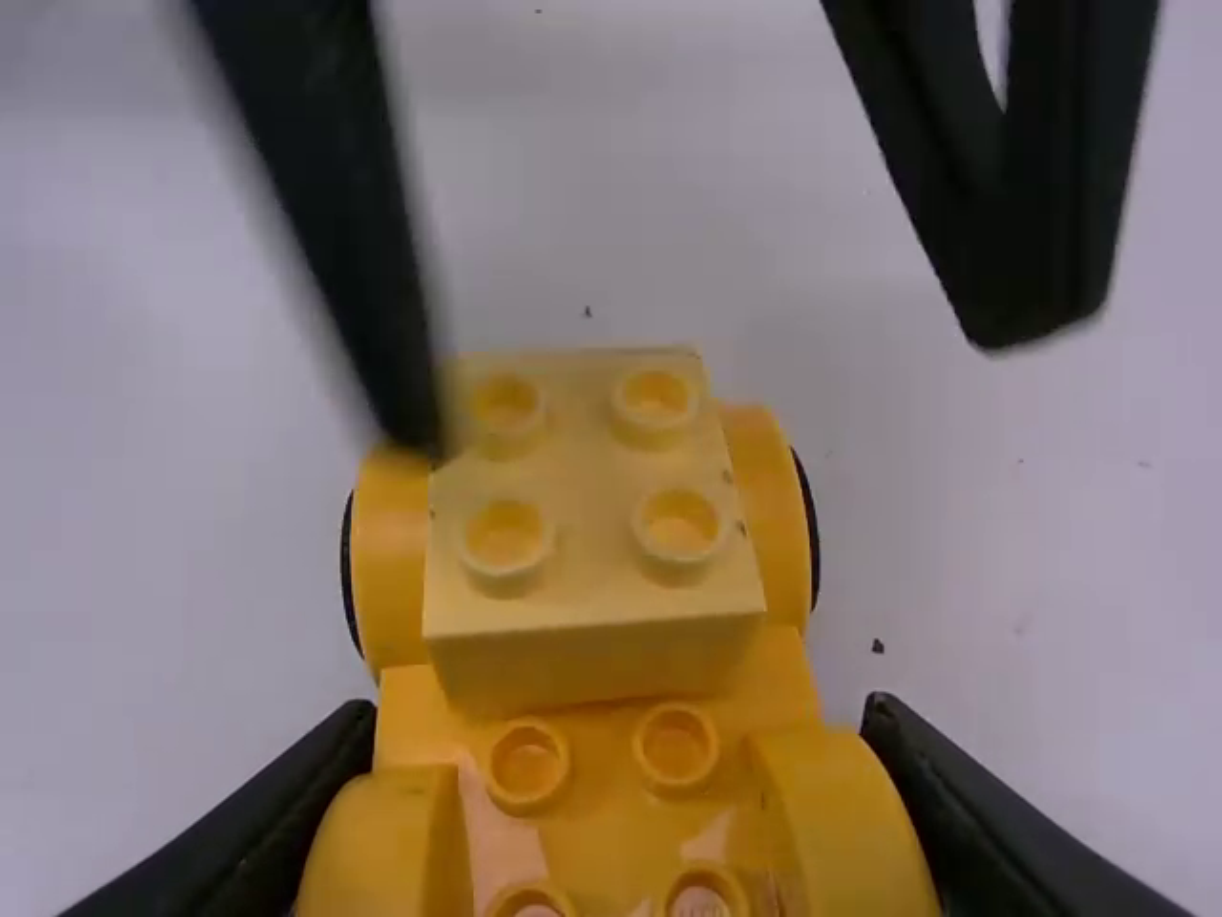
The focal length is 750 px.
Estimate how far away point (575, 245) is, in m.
0.18
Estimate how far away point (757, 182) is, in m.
0.19
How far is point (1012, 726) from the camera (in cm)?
10.4
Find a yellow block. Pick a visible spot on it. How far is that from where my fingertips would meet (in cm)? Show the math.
Where the fingertips would meet: at (618, 742), depth ≈ 9.5 cm
Yellow block: at (592, 574), depth ≈ 7.4 cm
Forward = object depth − fingertip depth = 7.4 − 9.5 = -2.1 cm
Right of the fingertips ≈ -0.3 cm
Down from the fingertips ≈ -2.4 cm
Total distance = √(forward² + right² + down²) = √((-2.1)² + (-0.3)² + (-2.4)²) = 3.2 cm
